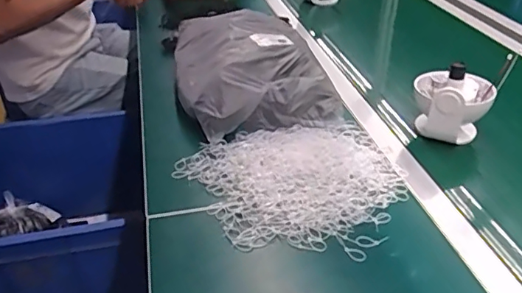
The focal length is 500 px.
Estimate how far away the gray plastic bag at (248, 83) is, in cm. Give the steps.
Edge pixels: (177, 98), (324, 72)
Physical size ~ 26.6 cm
Size in the image = sqrt((324 - 177)**2 + (98 - 72)**2) = 149 px
Depth = focal length * physical size / size in the image = 500 * 26.6 / 149 = 89.3 cm
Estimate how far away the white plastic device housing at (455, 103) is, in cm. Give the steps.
Edge pixels: (414, 93), (497, 93)
Physical size ~ 12.8 cm
Size in the image = 497 - 414 = 83 px
Depth = focal length * physical size / size in the image = 500 * 12.8 / 83 = 77.1 cm
